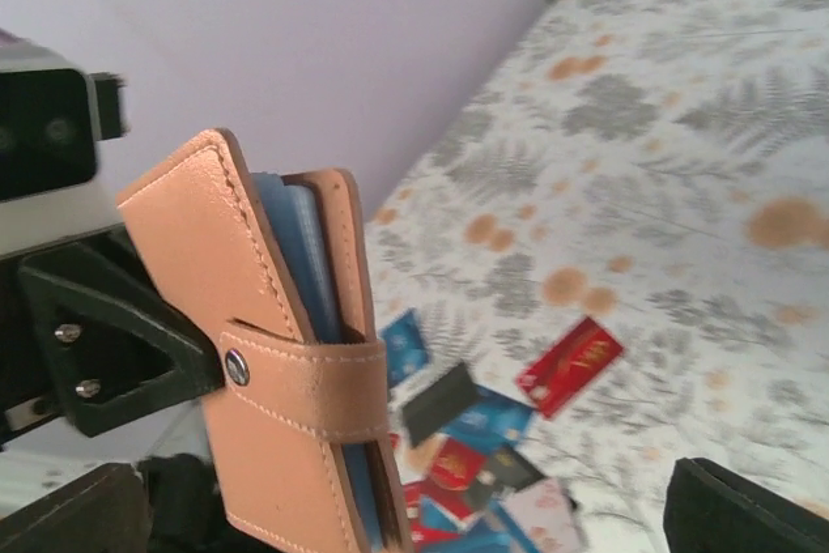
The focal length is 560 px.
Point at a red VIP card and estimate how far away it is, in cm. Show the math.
Location: (553, 379)
Opposite edges: (532, 400), (605, 330)
Size in the image = √((605 - 532)² + (400 - 330)²) = 101 px
Actual size ≈ 8.2 cm
Distance = focal length · actual size / size in the image = 560 · 8.2 / 101 = 45.5 cm
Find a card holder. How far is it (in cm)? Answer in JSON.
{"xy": [298, 405], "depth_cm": 12.6}
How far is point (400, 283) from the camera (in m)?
0.666
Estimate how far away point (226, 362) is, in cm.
14.8
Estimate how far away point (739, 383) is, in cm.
37.0
